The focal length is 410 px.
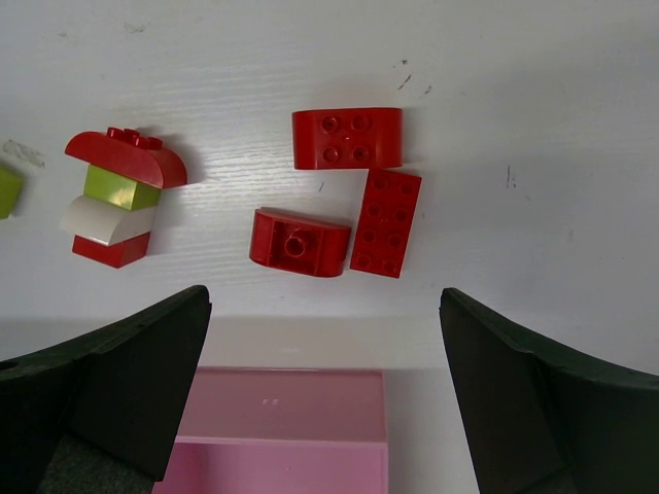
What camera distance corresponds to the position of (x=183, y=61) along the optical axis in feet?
0.81

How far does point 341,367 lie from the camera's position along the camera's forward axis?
28.7cm

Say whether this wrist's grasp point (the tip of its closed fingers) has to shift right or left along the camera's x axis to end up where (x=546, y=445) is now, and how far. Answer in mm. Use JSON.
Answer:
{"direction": "right", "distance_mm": 44}

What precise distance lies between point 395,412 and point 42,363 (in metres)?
0.26

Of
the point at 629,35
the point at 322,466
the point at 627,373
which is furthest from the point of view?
the point at 322,466

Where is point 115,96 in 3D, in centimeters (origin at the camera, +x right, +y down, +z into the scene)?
(-14.3, -9.5, 25.7)

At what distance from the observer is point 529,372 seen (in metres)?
0.08

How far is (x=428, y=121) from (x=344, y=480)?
0.868ft

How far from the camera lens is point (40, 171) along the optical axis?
0.27 meters

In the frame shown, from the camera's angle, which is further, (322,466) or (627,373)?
(322,466)

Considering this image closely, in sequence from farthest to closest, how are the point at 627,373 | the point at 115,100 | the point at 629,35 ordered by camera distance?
1. the point at 115,100
2. the point at 629,35
3. the point at 627,373

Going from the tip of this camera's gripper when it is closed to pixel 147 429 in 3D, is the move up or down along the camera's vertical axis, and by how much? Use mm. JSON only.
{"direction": "down", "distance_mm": 29}

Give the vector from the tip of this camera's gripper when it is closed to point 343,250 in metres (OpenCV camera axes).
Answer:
(0.009, -0.015, 0.106)

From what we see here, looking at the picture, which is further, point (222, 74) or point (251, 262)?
point (251, 262)

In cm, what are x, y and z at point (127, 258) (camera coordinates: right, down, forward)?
(-13.6, 0.9, 25.7)

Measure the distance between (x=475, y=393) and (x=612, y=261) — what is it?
20.0 centimetres

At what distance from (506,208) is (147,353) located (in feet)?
0.72

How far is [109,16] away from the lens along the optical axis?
0.808 ft

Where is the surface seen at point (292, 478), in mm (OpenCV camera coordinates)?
(-35, 179, 307)

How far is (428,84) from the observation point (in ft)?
0.79

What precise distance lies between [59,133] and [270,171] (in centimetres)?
14.5

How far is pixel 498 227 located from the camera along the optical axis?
255 mm

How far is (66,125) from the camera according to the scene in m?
0.26

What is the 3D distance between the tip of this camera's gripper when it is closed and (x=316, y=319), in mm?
136

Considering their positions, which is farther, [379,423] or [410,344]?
[410,344]

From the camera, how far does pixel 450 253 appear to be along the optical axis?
262 millimetres

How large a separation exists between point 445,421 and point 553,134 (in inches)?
8.13
